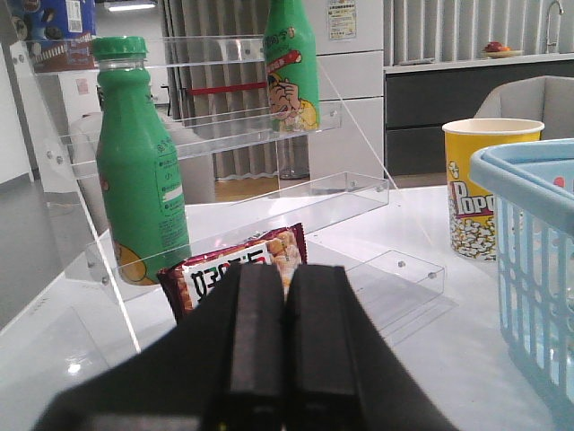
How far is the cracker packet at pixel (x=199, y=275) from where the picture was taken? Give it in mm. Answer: 355 mm
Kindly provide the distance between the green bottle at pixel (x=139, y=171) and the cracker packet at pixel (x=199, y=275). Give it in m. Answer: 0.096 m
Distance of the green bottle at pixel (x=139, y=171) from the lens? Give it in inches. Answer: 14.0 in
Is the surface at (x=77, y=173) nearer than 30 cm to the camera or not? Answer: nope
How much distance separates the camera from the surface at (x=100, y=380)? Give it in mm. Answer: 67 mm
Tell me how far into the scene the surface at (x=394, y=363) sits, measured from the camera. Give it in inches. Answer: 3.2 in
